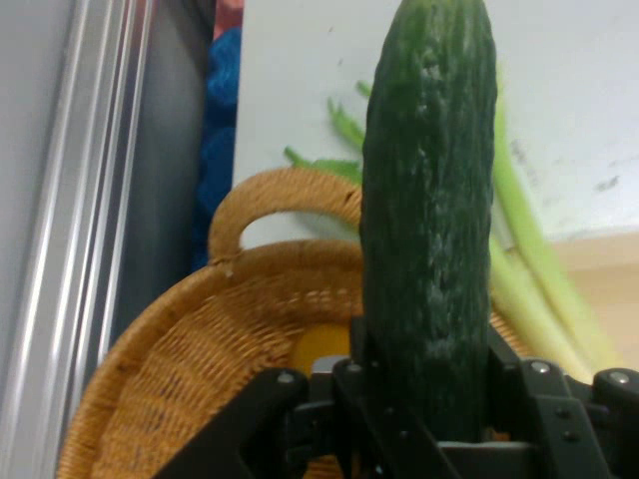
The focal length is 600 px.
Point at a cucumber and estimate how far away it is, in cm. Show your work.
Location: (428, 200)
Edge pixels: (362, 216), (490, 221)
Span in pixels = √((490 − 362)² + (221 − 216)²) = 128 px
Real span ≈ 2.9 cm
Distance = focal length × real span / span in pixels = 600 × 2.9 / 128 = 13.6 cm
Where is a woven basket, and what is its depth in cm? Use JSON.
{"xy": [169, 380], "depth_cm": 37.5}
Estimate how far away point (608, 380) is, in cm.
13.7
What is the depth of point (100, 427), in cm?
34.7
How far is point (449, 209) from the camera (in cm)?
13.1
